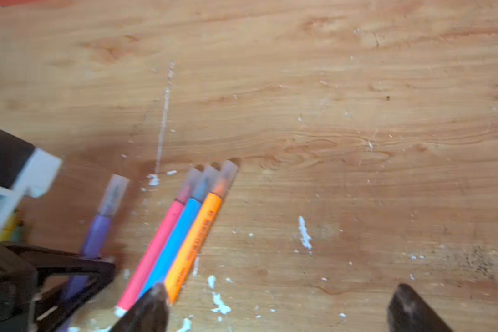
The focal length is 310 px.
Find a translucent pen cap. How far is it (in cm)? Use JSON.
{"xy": [229, 167], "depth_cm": 31.2}
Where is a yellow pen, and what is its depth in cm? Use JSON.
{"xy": [184, 263], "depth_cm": 27.0}
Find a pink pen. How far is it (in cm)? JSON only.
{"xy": [138, 279], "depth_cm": 27.0}
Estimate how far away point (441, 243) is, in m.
0.25
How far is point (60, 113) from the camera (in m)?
0.42
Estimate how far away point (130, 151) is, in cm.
36.3
